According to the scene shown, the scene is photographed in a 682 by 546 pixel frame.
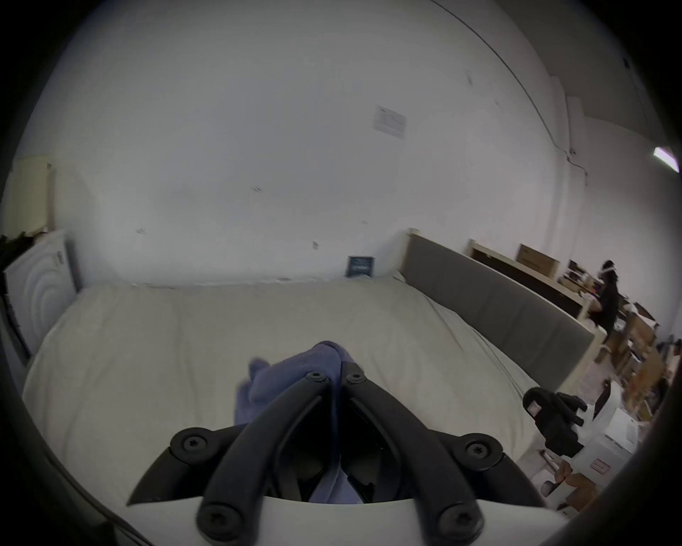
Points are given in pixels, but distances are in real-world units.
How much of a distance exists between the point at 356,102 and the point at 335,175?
1.486 feet

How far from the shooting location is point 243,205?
870mm

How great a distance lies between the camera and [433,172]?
1193 millimetres

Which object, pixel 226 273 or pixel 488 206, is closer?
pixel 226 273

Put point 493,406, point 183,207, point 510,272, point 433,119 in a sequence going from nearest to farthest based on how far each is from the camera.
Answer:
point 493,406
point 183,207
point 433,119
point 510,272

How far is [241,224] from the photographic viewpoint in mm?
903

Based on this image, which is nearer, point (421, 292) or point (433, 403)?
point (433, 403)

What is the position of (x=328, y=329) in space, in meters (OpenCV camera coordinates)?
(-0.049, 0.204, 0.722)

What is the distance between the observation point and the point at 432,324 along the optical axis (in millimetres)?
805

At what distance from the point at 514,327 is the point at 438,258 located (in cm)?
53.4

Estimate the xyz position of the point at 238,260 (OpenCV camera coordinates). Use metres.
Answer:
(-0.534, -0.073, 0.967)

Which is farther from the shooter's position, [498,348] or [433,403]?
[498,348]

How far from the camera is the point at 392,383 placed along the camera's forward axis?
1.726 feet

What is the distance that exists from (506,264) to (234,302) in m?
1.911

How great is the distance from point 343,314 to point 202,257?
76.6 centimetres

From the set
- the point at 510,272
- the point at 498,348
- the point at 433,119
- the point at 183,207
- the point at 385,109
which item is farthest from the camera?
the point at 510,272

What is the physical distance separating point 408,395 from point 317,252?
0.856 metres

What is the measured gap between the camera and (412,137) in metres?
1.031

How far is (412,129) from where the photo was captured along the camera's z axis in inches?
39.61

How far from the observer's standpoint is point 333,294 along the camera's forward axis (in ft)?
3.245

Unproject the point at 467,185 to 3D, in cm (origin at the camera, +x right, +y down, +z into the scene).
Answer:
(103.1, -72.5, 135.2)

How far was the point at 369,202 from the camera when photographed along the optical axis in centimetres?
112.0

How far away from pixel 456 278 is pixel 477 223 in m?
1.106
